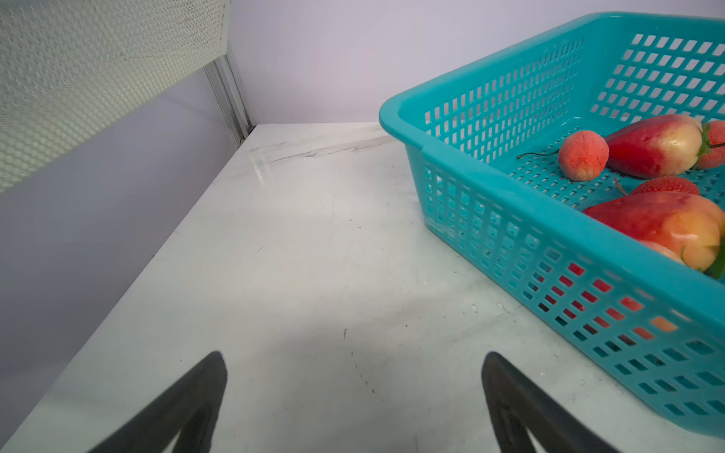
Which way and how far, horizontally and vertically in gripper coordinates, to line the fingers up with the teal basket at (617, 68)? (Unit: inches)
The gripper should go 11.6 inches right and 4.1 inches up.
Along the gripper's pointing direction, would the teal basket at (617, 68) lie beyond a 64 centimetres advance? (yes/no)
No.
